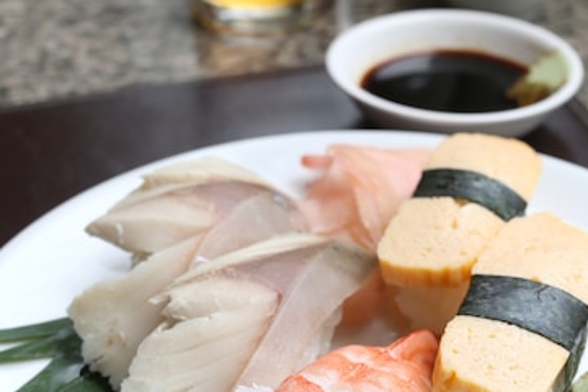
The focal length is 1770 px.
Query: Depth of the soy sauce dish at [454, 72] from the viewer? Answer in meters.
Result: Roughly 0.621 meters from the viewpoint.
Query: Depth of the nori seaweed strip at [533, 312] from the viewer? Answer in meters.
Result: Roughly 0.436 meters from the viewpoint.
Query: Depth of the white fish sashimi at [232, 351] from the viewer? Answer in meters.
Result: Roughly 0.436 meters from the viewpoint.
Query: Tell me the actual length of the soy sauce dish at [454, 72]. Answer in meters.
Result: That's around 0.088 meters.
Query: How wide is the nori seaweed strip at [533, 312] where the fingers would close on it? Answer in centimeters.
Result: About 1.2 centimeters.
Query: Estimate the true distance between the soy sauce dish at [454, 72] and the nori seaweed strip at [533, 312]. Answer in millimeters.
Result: Straight line: 203 millimeters.
